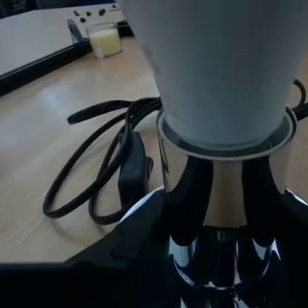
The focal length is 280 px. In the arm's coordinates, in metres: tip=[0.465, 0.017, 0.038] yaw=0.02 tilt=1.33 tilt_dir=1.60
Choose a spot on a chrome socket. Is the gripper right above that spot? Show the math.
Chrome socket: at (221, 201)
Going straight down, the gripper lands at: (223, 264)
Gap right in the image ~ 0.000 m
Gap up in the image ~ -0.020 m, after correcting for the viewing angle (in raw pixels, the point is above the landing spot)
Image right, in the arm's axes = (cos(yaw), sin(yaw)) = (cos(0.02), sin(0.02)) = (1.000, 0.020)
Image up, in the arm's axes = (-sin(yaw), cos(yaw)) = (-0.020, 1.000)
Move = gap right * image right + gap up * image up = 0.000 * (1.000, 0.020) + (-0.020) * (-0.020, 1.000) = (0.000, -0.020) m
New position = tip + move = (0.465, 0.017) + (0.000, -0.020) = (0.465, -0.003) m
Length of the move = sqrt(0.000**2 + (-0.020)**2) = 0.02000 m
Lined up (within 0.02 m)? 0.02000 >= 0.02, so no
